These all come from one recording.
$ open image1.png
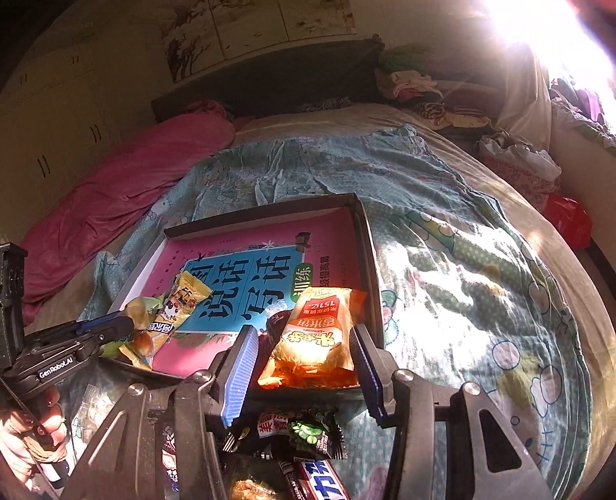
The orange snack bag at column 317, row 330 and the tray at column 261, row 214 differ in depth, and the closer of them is the orange snack bag.
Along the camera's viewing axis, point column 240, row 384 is 8.6 cm out.
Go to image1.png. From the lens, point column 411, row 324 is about 17.4 cm away.
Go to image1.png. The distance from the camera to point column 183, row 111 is 109.3 cm.
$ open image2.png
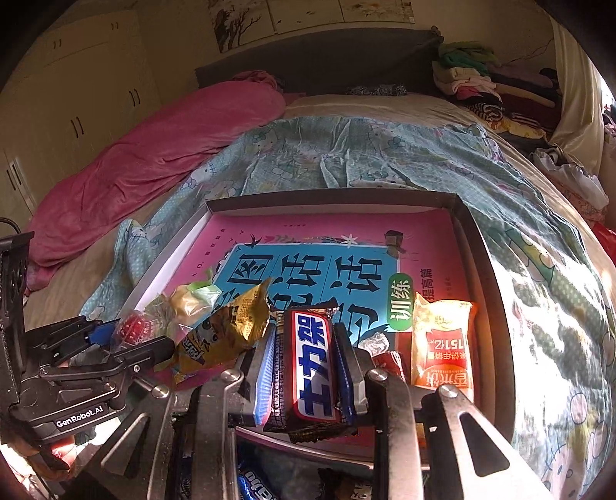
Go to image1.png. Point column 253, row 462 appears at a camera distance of 11.1 cm.
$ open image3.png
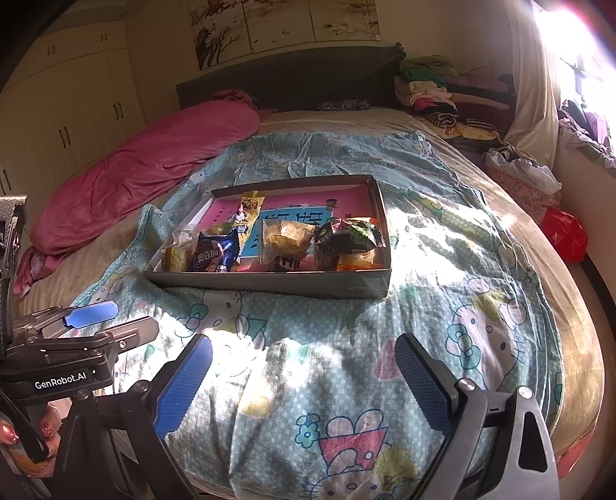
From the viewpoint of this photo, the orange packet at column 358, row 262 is 22.3 cm away.
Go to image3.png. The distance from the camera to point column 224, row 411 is 16.6 cm.
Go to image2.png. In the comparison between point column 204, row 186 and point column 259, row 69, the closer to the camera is point column 204, row 186.
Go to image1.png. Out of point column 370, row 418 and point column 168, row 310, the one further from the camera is point column 168, row 310.
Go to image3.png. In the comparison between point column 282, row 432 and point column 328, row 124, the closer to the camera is point column 282, row 432.
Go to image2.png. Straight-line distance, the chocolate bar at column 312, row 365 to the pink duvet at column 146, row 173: 63.1 cm.
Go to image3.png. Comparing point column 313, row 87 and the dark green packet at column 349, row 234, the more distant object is point column 313, row 87.
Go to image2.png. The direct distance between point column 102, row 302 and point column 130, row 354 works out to 21.5 cm.
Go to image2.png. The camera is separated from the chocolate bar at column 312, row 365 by 9.4 cm.
